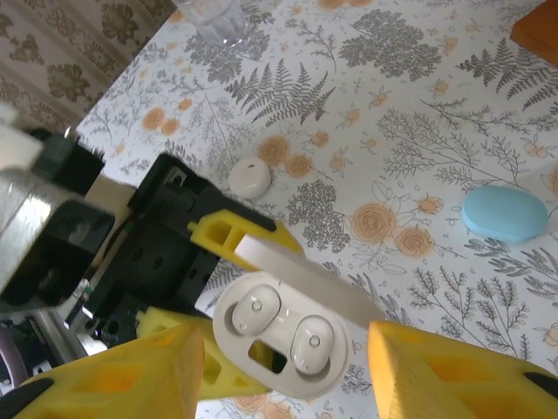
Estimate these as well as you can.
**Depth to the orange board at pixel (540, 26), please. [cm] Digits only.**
32

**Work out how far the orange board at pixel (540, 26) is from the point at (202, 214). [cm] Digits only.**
38

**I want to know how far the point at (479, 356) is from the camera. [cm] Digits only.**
7

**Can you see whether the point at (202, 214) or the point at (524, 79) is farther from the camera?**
point at (524, 79)

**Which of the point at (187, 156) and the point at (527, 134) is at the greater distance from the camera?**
point at (187, 156)

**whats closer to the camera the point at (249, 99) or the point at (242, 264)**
point at (242, 264)

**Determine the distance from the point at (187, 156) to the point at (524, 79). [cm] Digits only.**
39

